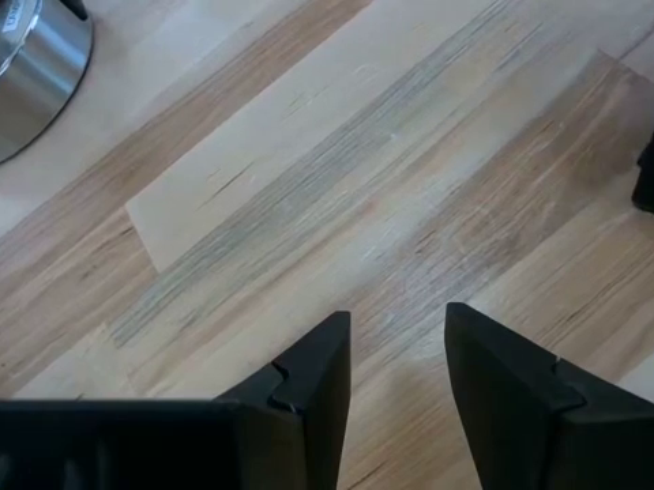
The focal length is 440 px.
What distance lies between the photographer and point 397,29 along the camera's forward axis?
0.188 metres

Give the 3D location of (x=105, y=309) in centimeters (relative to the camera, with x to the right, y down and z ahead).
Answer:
(-9.3, 2.7, 19.2)

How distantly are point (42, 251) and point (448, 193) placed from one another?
0.622 feet

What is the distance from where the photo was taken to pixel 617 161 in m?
0.137

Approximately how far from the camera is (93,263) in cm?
20.4

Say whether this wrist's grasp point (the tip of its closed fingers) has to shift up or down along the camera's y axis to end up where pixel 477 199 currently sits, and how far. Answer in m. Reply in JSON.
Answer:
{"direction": "up", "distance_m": 0.036}

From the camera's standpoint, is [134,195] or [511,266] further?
[134,195]

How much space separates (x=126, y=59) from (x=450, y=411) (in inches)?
9.41

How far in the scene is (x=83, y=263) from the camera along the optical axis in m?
0.206

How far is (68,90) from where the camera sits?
246 millimetres

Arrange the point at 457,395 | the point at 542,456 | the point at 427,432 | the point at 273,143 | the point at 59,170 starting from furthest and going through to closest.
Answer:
the point at 59,170
the point at 273,143
the point at 427,432
the point at 457,395
the point at 542,456

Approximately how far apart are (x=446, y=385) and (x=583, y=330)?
0.145 ft

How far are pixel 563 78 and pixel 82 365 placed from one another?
0.218 metres

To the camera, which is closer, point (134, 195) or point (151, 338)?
point (151, 338)

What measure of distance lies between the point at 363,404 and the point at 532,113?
11.7 centimetres

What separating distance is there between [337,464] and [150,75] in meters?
0.220

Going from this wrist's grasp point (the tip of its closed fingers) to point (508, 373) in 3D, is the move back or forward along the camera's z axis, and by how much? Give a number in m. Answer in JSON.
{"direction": "back", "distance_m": 0.040}

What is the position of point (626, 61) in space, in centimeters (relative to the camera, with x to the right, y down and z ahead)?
(10.5, -6.5, 14.6)

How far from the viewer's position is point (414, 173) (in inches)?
6.37

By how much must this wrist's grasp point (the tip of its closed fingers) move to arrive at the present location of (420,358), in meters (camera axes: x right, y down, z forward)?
(0.011, 0.016, 0.031)

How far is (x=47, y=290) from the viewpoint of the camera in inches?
8.20

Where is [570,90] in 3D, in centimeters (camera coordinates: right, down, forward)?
(8.7, -5.5, 15.0)

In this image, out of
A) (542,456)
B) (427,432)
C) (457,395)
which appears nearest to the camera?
(542,456)

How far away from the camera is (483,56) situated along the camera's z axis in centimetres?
16.8

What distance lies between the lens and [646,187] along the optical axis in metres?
0.118

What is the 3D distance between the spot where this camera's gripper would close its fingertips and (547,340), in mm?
52
